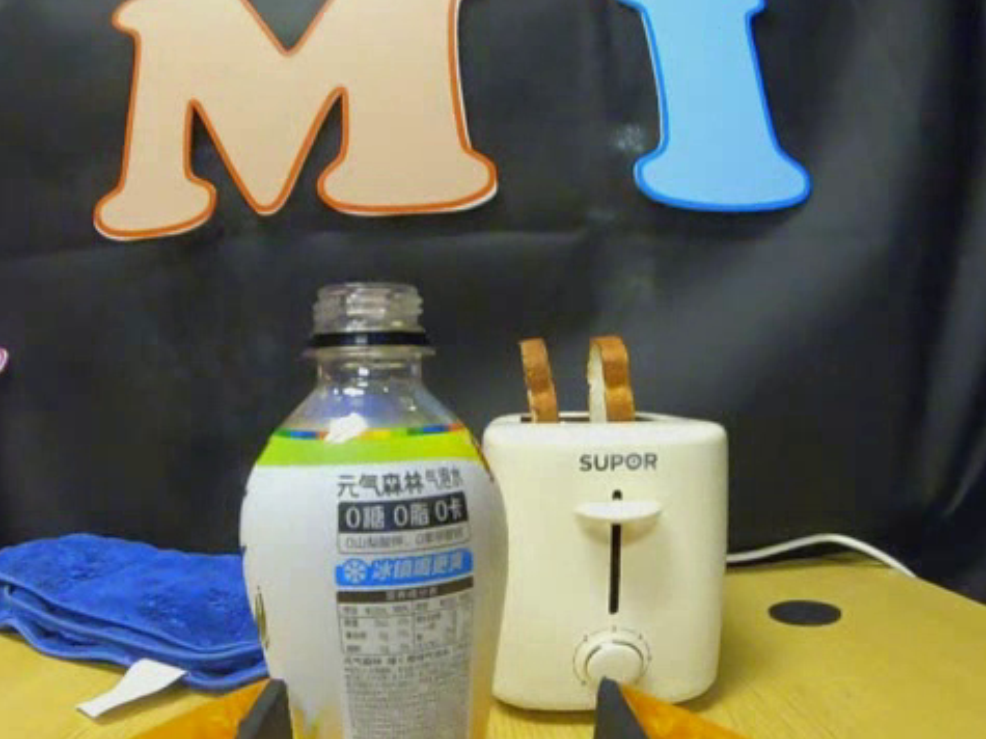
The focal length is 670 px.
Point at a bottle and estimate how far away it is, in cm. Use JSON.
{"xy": [368, 490], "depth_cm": 13.7}
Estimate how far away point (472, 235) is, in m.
0.601
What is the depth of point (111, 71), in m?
0.610
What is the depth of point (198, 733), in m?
0.118
